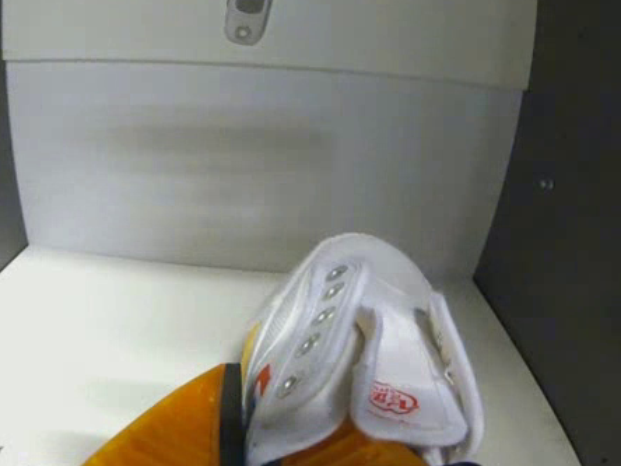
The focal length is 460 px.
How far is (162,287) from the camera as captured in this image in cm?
28.1

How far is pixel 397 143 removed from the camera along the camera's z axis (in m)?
0.269

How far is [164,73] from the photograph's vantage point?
0.241 meters

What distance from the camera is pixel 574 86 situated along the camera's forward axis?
19.8cm

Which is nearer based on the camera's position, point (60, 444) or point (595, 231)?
point (60, 444)

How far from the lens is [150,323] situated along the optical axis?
246mm

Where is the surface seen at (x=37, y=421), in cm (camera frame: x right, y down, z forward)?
(-11.7, 10.4, 16.5)

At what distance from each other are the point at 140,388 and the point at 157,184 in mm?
148

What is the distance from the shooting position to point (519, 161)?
0.262 meters

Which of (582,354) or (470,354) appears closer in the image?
(582,354)

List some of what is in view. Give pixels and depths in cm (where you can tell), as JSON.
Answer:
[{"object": "shelf rail", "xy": [410, 24], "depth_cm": 23.1}, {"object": "cabinet floor", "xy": [73, 361], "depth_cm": 20.6}, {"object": "white sneaker", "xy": [362, 339]}]

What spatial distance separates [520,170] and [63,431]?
0.291 m

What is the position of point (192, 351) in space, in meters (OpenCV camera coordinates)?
(-0.060, 0.074, 0.230)

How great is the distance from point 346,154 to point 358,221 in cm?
5.3

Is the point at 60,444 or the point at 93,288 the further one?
the point at 93,288

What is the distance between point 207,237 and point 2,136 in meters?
0.162

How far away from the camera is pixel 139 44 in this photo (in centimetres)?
23.1

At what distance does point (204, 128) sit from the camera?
261 mm
